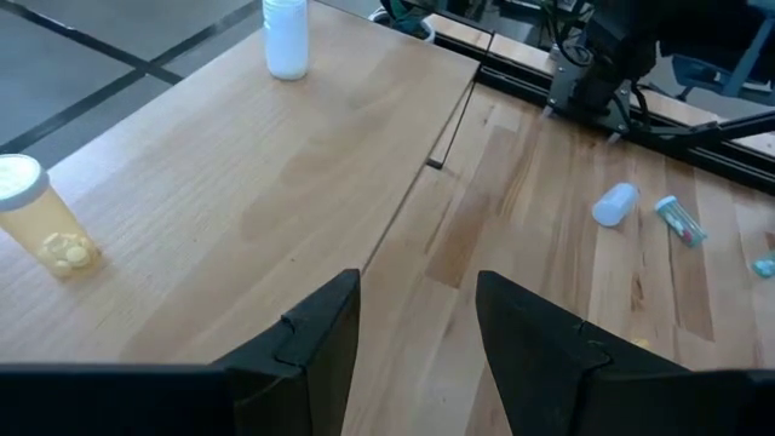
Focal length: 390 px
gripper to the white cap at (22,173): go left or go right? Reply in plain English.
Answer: Relative to my fingers, the white cap at (22,173) is on my left.
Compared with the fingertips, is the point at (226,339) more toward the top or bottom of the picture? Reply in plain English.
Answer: The point at (226,339) is nearer the bottom of the picture than the fingertips.
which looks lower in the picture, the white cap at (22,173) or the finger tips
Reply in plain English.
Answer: In the picture, the finger tips appear lower than the white cap at (22,173).
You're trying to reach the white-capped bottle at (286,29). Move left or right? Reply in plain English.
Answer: The lateral correction needed for the white-capped bottle at (286,29) is to the left.
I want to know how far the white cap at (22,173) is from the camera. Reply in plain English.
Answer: The white cap at (22,173) has a depth from the camera of 155 mm.
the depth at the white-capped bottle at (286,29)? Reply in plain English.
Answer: The white-capped bottle at (286,29) is at a depth of 276 mm.
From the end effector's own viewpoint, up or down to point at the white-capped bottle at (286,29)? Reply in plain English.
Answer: To be aimed dead at the white-capped bottle at (286,29), I should move in my camera view up.
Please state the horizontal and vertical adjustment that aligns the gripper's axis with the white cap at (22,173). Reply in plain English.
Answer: In gripper coordinates, pointing the fingers straight at the white cap at (22,173) calls for a shift of 157 mm to the left and 20 mm up.
